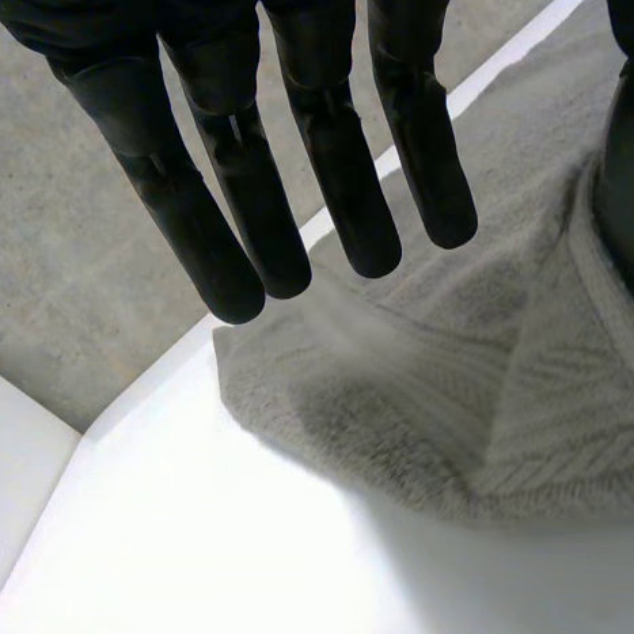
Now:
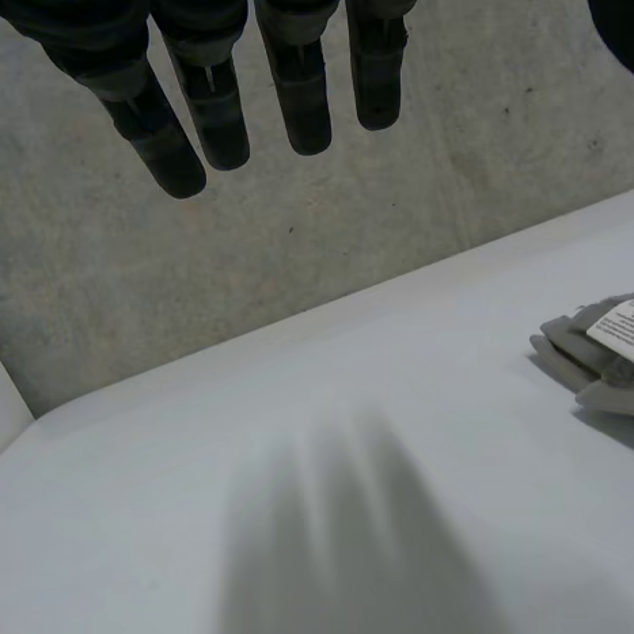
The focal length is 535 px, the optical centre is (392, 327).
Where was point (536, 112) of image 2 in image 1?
out of view
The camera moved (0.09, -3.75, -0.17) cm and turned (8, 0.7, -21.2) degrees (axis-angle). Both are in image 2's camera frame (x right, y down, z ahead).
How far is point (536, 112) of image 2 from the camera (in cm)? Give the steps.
In image 1: out of view, so can't triangulate
Depth ≈ 68.7 cm
